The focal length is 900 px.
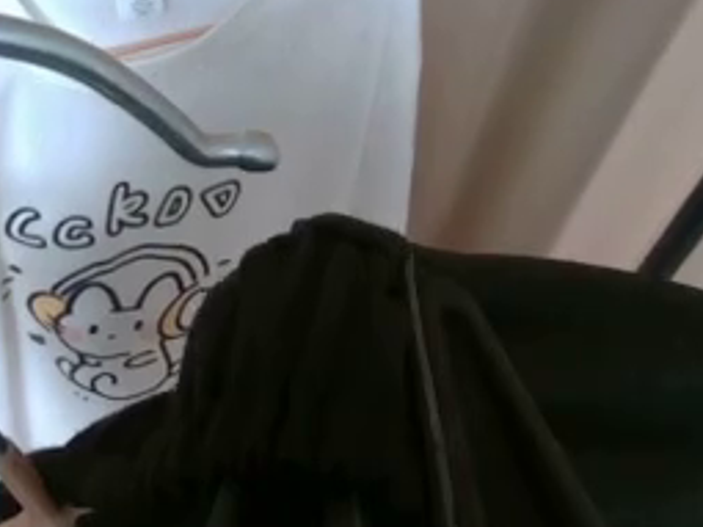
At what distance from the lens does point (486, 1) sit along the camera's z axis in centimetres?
68.7

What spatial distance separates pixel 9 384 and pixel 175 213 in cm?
17.3

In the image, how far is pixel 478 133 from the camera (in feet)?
2.63

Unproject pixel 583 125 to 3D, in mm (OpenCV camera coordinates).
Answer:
(188, -112, 752)

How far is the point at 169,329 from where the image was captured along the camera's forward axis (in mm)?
697

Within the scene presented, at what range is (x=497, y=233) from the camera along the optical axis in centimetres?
87.6

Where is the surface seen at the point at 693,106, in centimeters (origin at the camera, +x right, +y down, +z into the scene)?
(25.9, -11.8, 70.3)

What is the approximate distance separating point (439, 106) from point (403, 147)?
0.305ft

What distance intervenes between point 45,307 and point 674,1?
482 millimetres

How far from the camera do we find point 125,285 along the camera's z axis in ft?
2.10

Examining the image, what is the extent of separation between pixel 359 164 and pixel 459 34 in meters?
0.13

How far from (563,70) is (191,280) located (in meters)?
0.33

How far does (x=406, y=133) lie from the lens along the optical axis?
70.1 centimetres

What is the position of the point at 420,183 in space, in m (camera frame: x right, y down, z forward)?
(0.064, -0.075, 0.861)

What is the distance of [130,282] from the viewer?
25.20 inches

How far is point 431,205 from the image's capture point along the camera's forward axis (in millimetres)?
881

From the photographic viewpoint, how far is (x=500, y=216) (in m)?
0.87
